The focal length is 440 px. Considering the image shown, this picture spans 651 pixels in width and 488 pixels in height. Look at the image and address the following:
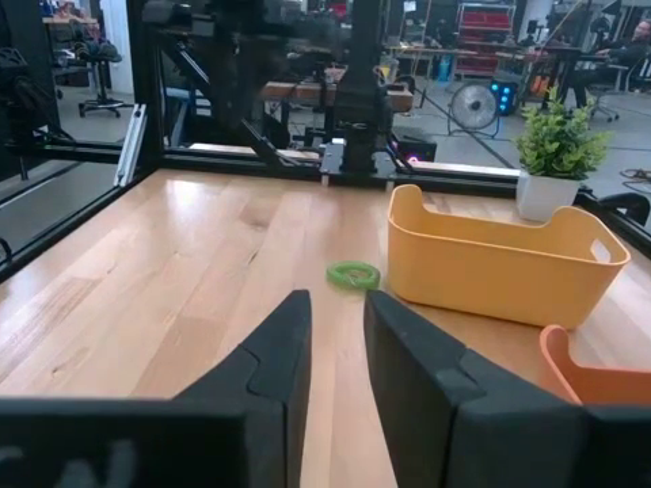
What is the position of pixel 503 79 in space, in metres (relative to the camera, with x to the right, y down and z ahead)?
(1.476, -1.372, 3.780)

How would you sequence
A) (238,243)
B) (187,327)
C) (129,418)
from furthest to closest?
1. (238,243)
2. (187,327)
3. (129,418)

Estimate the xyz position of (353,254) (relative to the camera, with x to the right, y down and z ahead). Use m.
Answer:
(0.032, 0.012, 0.533)

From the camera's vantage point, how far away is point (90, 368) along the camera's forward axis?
32.2cm

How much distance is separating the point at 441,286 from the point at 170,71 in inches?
24.58

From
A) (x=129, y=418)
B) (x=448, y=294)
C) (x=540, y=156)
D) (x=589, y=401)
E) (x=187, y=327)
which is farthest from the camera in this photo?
(x=540, y=156)

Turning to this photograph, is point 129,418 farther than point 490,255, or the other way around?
point 490,255

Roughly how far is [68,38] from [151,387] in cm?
411.5

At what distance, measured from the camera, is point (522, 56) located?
370.5 cm

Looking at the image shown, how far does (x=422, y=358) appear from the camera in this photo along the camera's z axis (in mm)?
72

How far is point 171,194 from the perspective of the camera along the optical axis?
668 millimetres

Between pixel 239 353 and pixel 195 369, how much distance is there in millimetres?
285

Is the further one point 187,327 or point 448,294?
point 448,294

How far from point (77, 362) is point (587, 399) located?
36.5 cm

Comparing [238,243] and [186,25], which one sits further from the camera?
[238,243]

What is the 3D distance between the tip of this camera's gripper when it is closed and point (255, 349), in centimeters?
4.0

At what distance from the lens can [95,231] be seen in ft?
1.745

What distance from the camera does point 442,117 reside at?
375.5cm

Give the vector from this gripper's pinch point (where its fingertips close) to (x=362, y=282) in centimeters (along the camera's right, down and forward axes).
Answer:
(3.6, 2.2, 35.6)

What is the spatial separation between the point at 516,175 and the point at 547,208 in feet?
0.561

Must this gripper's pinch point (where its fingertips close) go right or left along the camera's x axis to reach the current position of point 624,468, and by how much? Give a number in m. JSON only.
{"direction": "right", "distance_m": 0.022}

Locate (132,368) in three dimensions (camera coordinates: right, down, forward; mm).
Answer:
(-149, 96, 326)

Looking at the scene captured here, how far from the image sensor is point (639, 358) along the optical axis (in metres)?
0.412

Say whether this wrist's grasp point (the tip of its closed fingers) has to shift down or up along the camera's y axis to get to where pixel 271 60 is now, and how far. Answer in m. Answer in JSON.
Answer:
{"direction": "up", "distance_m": 0.185}

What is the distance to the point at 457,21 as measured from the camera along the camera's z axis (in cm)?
372.0

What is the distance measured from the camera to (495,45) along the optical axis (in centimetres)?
371.1
